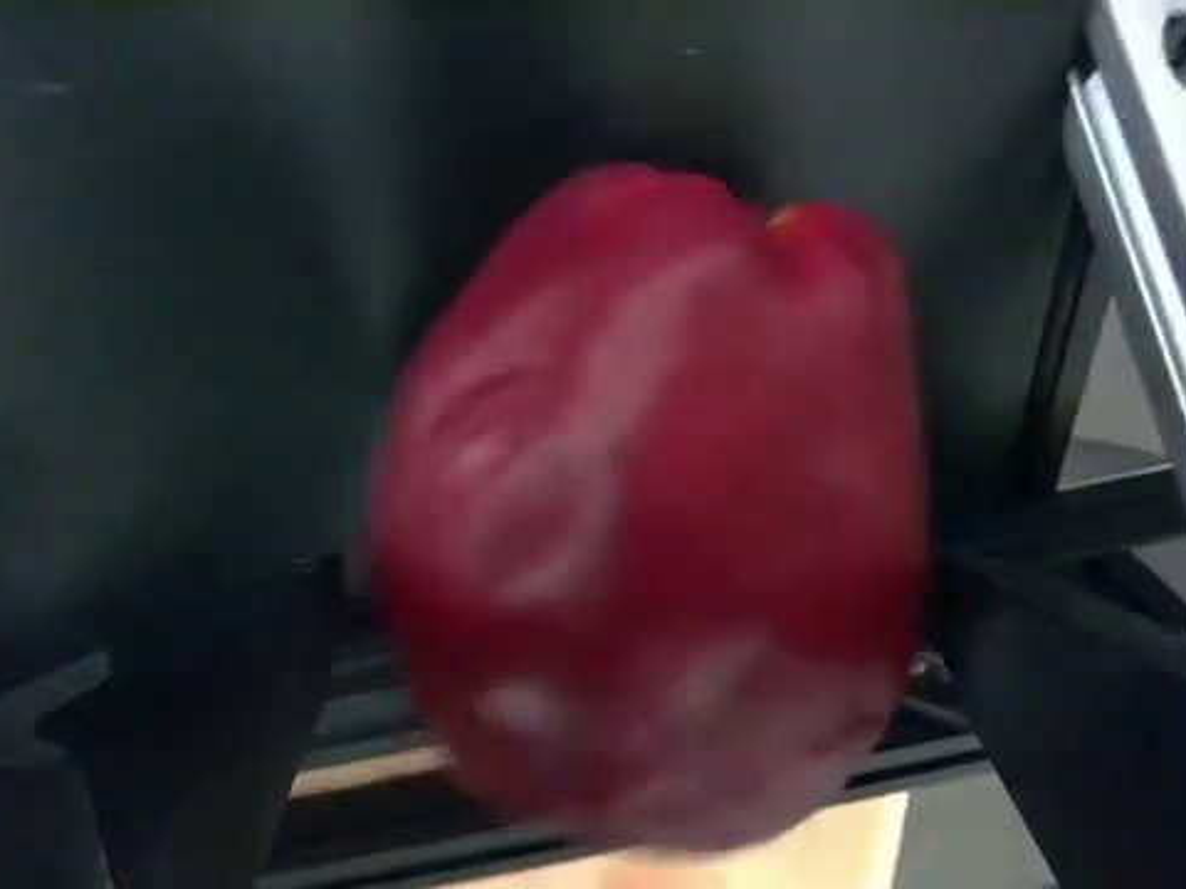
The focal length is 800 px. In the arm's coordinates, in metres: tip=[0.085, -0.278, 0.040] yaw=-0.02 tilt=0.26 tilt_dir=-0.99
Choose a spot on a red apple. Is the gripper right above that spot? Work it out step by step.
Red apple: pixel (658, 505)
Where the gripper would land: (647, 590)
Gap right in the picture ≈ -0.001 m
Gap up in the picture ≈ 0.021 m
Picture right, in the arm's axes = (cos(yaw), sin(yaw)) = (cos(-0.02), sin(-0.02)) = (1.000, -0.020)
Picture up, in the arm's axes = (-sin(yaw), cos(yaw)) = (0.020, 1.000)
Move = gap right × picture right + gap up × picture up = -0.001 × (1.000, -0.020) + 0.021 × (0.020, 1.000) = (-0.001, 0.021) m
Goal = tip + move = (0.085, -0.278) + (-0.001, 0.021) = (0.084, -0.257) m
Distance to move = √((-0.001)² + 0.021²) = 0.021 m
Lined up (within 0.02 m)? 0.021 ≥ 0.02, so no
